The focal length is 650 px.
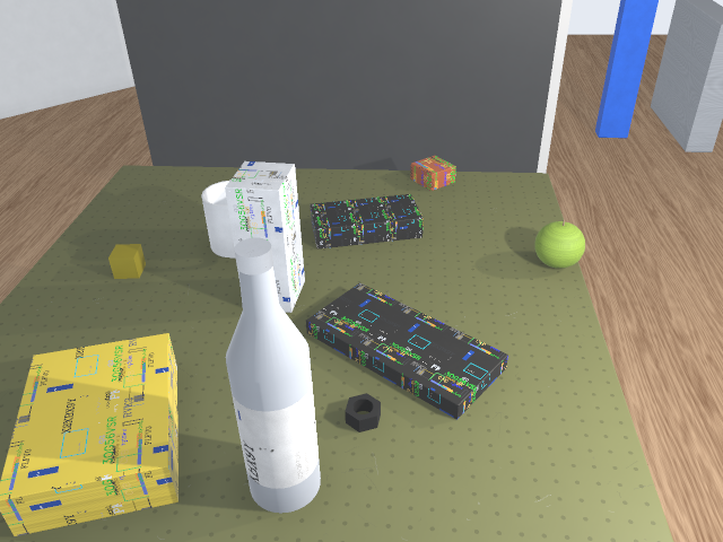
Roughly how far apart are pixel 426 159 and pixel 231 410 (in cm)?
68.7

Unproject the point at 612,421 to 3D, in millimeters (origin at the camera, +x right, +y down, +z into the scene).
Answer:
(295, 177, 758)

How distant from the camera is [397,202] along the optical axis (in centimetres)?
112.5

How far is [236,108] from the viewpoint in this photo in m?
1.448

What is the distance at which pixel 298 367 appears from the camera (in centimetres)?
57.3

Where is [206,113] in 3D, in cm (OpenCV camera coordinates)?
(-35.1, -35.6, 146.0)

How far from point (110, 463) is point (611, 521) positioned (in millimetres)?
508

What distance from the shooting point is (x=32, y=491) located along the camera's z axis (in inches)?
24.59

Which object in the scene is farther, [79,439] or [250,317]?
[79,439]

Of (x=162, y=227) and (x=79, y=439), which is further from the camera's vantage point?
(x=162, y=227)

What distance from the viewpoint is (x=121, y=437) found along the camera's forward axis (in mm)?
678

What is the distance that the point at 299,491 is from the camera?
0.656 meters

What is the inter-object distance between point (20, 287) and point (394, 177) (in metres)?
0.694

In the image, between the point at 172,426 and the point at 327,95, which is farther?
the point at 327,95

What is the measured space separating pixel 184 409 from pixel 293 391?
267 mm

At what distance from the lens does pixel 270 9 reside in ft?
4.329

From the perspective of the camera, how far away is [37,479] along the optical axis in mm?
636
